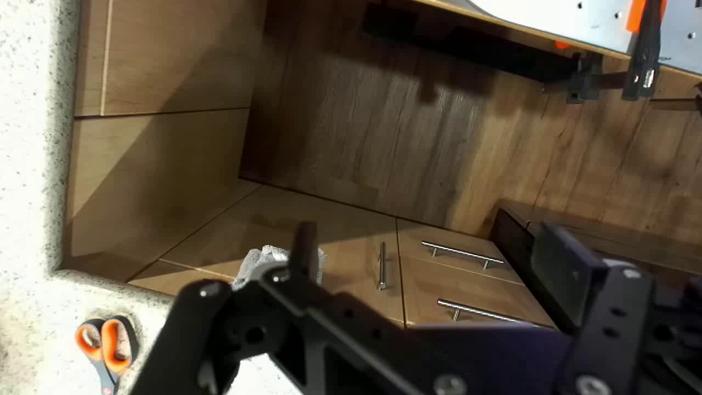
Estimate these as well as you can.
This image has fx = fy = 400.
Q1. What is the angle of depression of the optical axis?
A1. 78°.

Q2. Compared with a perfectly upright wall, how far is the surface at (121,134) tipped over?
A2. 4°.

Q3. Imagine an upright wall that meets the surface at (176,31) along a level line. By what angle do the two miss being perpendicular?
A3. 86°.

